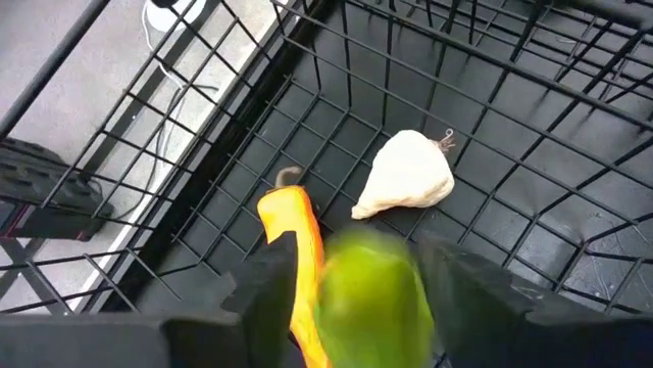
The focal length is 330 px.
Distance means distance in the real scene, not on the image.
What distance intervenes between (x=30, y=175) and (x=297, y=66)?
142.0cm

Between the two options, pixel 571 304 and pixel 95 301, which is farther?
pixel 95 301

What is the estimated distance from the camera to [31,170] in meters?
1.23

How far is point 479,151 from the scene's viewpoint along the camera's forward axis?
0.22 metres

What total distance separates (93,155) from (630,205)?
1782mm

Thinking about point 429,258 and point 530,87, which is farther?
point 530,87

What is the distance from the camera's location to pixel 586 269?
18.7cm

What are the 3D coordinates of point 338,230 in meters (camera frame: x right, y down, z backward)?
(0.006, 0.030, -0.228)

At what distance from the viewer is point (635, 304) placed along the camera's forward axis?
178 millimetres

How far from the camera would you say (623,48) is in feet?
0.33

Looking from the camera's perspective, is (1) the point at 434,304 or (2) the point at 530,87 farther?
(2) the point at 530,87

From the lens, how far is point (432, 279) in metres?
0.09

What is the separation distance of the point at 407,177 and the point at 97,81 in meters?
1.93

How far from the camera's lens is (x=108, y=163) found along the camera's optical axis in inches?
57.18

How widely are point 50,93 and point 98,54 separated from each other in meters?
0.33

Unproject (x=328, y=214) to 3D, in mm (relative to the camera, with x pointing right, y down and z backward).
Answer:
(-1, 19, -232)

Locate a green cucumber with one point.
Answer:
(369, 300)

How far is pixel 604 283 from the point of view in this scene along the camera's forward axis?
18.4cm
